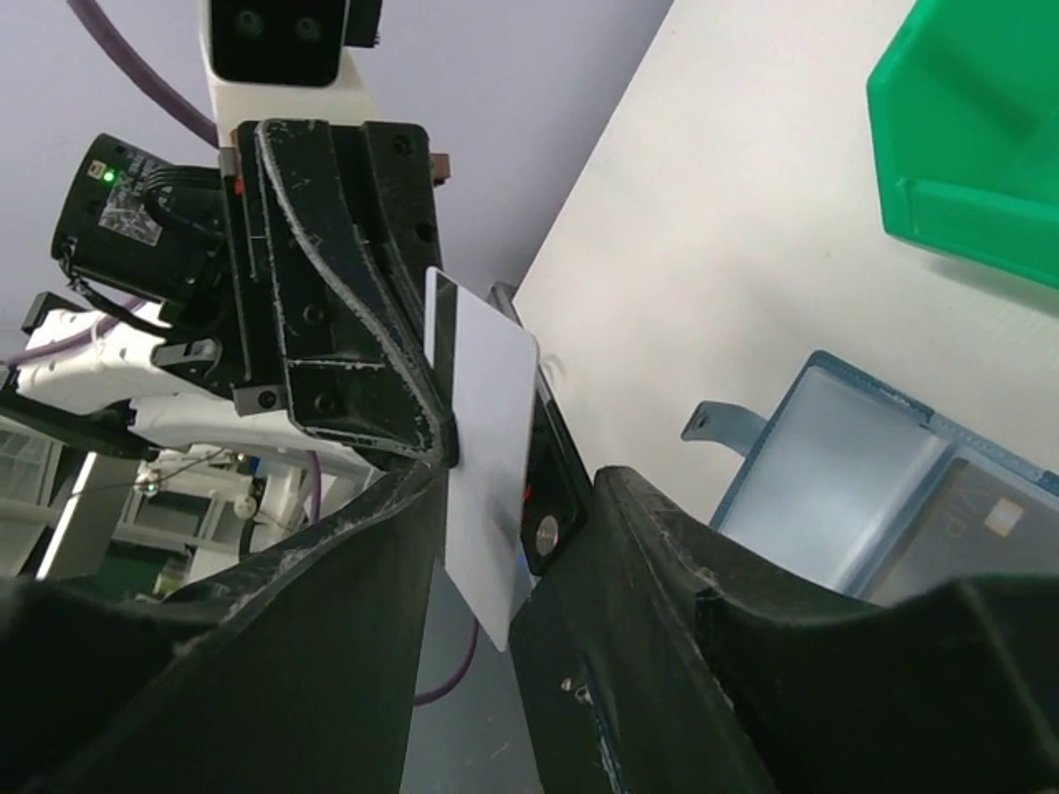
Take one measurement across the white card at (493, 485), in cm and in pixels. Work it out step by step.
Real size ≈ 8.7 cm
Edge pixels: (478, 298), (506, 647)
Size in pixels = sqrt((506 - 478)^2 + (647 - 298)^2) = 350 px
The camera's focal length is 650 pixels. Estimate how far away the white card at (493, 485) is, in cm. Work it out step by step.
Depth = focal length * real size / size in pixels = 650 * 8.7 / 350 = 16.2 cm
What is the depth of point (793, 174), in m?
0.373
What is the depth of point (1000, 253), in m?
0.218
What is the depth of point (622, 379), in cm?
46.5
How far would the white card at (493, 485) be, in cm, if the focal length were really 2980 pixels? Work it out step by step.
Depth = focal length * real size / size in pixels = 2980 * 8.7 / 350 = 74.1 cm
